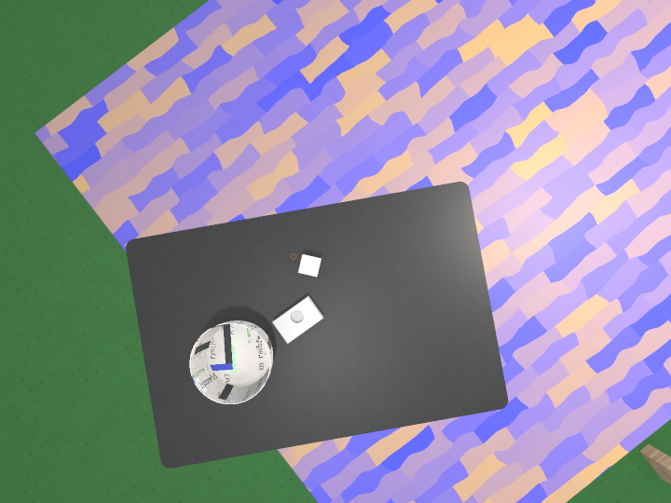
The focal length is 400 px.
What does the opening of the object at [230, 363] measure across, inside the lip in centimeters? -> 12
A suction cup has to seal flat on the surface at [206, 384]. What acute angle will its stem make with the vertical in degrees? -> 85
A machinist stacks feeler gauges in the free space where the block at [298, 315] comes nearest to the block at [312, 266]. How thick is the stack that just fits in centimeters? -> 4
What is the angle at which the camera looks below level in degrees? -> 89
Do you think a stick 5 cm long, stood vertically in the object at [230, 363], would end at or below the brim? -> Yes.
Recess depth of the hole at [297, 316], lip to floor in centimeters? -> 1
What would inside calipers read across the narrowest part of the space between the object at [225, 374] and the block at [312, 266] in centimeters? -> 11
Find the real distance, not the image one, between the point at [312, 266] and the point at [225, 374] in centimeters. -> 24
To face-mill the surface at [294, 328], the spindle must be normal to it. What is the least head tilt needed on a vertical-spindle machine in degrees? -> 1
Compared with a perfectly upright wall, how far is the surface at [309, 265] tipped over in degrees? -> 90
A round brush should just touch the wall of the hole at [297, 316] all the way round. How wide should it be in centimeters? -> 2
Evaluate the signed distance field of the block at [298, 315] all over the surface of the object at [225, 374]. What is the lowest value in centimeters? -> 2
